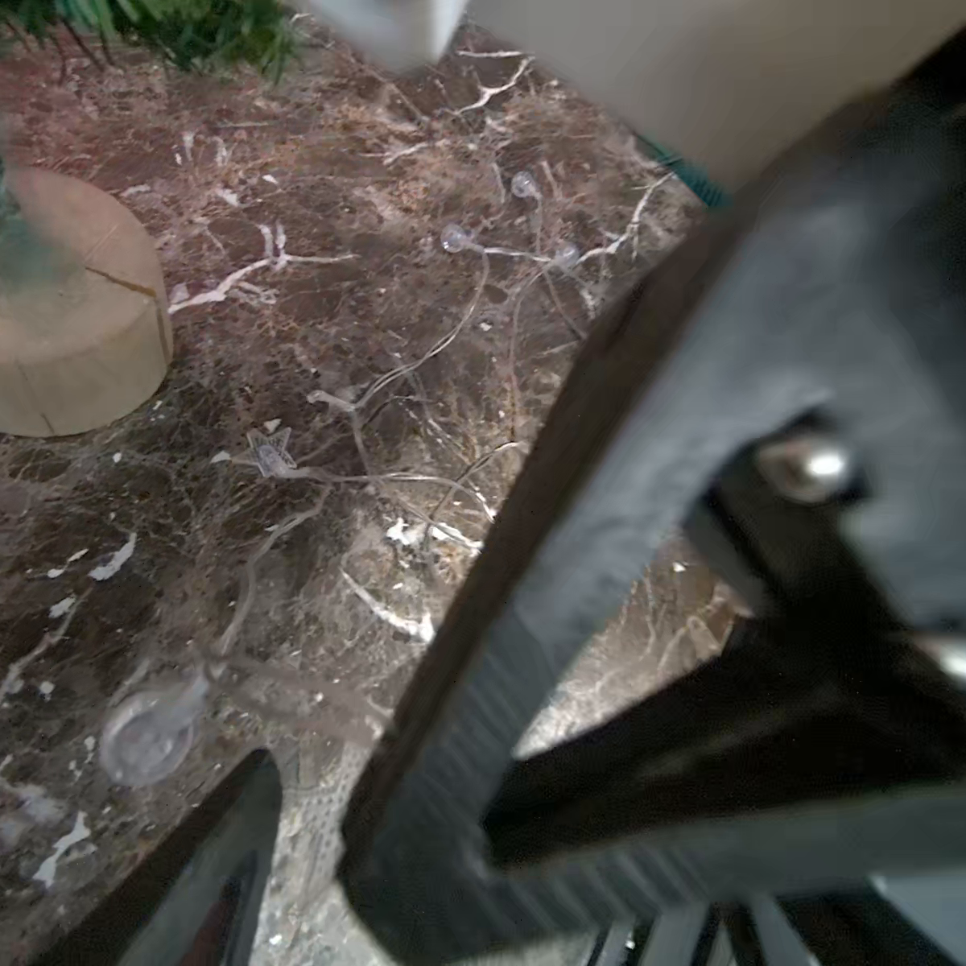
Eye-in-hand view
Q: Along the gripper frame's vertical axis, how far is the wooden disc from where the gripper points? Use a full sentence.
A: According to the wrist camera, the wooden disc sits relative to the claw's center line at 1.3 inches up.
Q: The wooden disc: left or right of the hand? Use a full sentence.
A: With the gripper as reference, the wooden disc sits to the left.
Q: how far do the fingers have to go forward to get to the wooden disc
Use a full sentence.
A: The axial distance from the jaws to the wooden disc is 5.1 inches.
